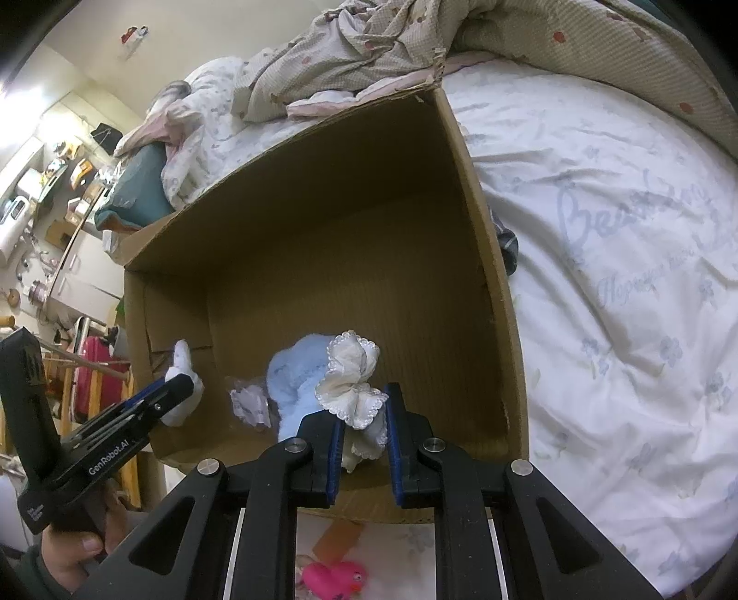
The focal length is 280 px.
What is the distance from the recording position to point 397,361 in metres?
0.202

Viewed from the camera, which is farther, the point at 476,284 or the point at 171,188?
the point at 171,188

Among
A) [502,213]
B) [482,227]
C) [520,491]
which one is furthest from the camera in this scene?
[502,213]

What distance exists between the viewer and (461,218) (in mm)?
181

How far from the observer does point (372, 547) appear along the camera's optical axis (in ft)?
0.566

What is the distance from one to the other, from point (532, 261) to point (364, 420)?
0.188m

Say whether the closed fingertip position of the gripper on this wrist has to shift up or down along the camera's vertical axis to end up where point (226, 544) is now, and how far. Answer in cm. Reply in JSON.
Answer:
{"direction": "down", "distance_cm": 2.1}

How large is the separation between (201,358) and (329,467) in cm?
25.6

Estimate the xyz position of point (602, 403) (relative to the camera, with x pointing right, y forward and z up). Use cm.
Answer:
(16.2, 13.9, -5.8)

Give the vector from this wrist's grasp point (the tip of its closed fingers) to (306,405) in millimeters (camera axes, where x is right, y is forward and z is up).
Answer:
(-35, 22, -11)

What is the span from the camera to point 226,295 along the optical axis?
10.67 inches

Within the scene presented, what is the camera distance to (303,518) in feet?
0.668

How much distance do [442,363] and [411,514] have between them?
10.7 centimetres

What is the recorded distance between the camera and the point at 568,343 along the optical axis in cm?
16.9

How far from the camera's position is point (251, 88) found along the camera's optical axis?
486mm

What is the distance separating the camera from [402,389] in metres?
0.199

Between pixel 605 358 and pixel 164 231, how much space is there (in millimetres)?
333

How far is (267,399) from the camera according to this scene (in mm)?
237

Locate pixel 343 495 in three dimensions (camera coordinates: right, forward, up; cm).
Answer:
(-1.3, 13.4, -9.6)

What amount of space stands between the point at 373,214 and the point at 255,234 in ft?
0.319

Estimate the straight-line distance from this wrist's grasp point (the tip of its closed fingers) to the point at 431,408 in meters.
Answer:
0.079

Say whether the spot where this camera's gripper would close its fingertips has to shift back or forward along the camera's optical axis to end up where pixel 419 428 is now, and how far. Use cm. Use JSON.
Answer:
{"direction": "back", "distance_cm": 4.4}

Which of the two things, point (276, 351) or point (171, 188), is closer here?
point (276, 351)

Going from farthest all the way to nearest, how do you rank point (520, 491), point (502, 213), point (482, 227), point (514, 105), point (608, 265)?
point (514, 105), point (502, 213), point (608, 265), point (482, 227), point (520, 491)

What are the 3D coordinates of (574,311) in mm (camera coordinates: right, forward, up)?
(157, 173, 7)

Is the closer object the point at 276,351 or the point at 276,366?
the point at 276,366

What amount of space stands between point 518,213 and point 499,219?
0.019m
